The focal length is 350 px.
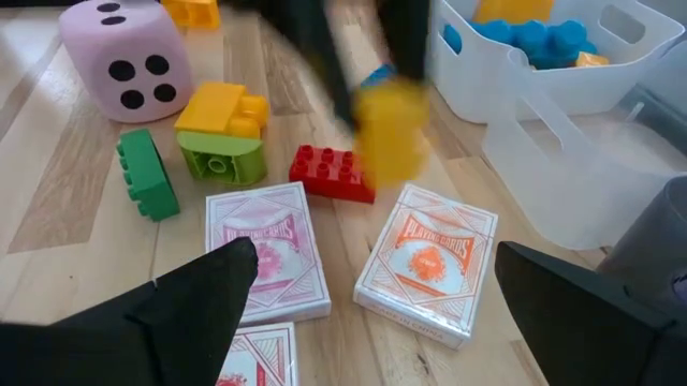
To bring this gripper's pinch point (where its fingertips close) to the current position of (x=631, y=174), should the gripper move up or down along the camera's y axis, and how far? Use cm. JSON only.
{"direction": "up", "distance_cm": 2.9}

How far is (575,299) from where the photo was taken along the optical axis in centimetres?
7.5

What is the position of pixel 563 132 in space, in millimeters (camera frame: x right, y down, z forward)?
(129, -37, 205)

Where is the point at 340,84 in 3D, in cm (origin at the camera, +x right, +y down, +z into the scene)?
(-0.1, -4.1, 12.9)

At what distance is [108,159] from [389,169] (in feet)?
0.817

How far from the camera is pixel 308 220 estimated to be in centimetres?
22.3

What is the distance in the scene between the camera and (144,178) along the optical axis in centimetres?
22.4

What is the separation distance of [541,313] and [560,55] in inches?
13.01

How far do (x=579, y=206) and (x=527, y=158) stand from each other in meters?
0.049

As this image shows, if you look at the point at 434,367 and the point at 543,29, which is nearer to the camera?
the point at 434,367

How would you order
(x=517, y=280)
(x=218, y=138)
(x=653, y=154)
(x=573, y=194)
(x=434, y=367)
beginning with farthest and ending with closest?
(x=653, y=154), (x=218, y=138), (x=573, y=194), (x=434, y=367), (x=517, y=280)

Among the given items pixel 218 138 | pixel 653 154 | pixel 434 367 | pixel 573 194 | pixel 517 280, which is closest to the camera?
pixel 517 280

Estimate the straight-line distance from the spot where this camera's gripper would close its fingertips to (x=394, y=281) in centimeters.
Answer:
9.6

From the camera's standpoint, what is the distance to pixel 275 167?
28.0cm

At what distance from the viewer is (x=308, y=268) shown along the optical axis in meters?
0.201

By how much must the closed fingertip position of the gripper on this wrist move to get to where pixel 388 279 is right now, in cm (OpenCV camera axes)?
(1.4, 3.0, 9.0)

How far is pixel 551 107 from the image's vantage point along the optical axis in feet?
0.694

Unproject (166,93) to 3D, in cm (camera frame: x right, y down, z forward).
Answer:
(-15.2, -8.6, 29.9)

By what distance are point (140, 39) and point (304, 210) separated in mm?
186

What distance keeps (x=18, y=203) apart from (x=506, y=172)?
0.359 m

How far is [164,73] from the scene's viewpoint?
0.288m

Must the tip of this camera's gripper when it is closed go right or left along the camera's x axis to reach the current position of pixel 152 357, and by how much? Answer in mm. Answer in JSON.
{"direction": "left", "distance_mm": 44}

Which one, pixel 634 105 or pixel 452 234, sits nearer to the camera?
pixel 452 234

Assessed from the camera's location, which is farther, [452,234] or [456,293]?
[452,234]

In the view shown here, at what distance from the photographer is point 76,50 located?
25.7cm

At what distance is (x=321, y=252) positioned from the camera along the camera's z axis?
0.231 metres

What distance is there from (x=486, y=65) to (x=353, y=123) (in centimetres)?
20.2
